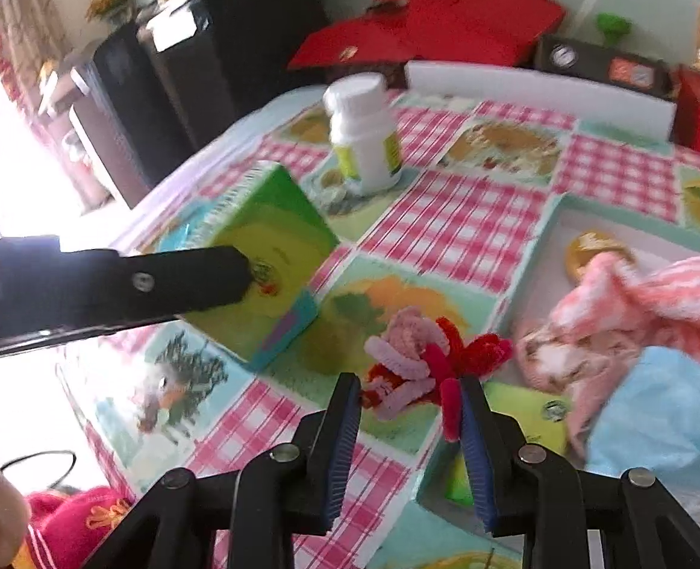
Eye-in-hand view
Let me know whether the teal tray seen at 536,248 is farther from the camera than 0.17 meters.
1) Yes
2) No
1)
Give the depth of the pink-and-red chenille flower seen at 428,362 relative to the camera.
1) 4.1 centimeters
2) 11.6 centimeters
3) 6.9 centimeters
2)
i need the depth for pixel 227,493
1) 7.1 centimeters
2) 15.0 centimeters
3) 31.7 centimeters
1)
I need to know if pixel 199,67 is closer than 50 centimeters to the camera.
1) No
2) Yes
1)
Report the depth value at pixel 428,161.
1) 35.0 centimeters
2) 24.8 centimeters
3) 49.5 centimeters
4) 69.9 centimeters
1)
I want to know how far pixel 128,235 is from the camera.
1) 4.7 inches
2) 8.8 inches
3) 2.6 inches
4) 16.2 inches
4)
